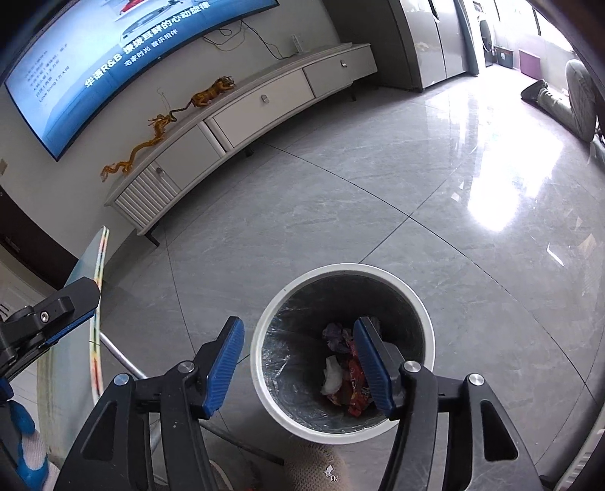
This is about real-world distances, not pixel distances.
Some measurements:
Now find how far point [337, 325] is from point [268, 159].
98.0 centimetres
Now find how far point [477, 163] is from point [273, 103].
101.2 centimetres
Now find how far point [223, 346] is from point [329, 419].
26.3 centimetres
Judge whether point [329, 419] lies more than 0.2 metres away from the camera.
Yes
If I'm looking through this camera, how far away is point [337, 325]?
44.4 centimetres
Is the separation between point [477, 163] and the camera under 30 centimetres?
No
